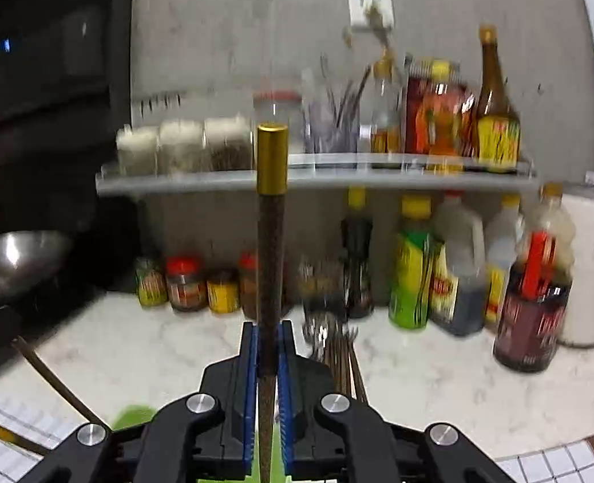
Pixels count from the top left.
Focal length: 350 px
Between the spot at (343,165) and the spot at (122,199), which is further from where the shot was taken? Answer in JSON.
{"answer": "spot at (122,199)"}
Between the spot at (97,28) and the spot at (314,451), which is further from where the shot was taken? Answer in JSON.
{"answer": "spot at (97,28)"}
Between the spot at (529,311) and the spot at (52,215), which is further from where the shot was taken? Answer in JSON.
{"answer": "spot at (52,215)"}
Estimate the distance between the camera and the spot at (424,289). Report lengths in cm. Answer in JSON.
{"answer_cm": 61.6}
